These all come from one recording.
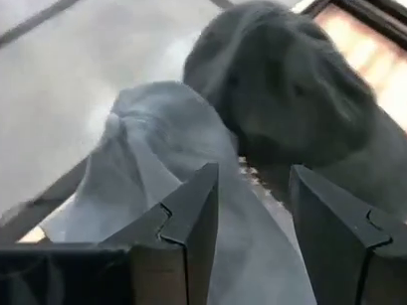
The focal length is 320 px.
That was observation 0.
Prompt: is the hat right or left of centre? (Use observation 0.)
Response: right

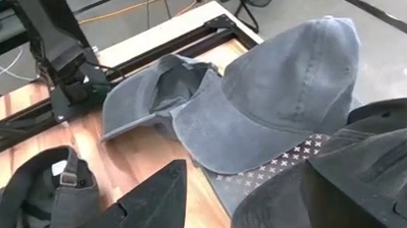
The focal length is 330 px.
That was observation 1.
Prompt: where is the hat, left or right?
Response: right

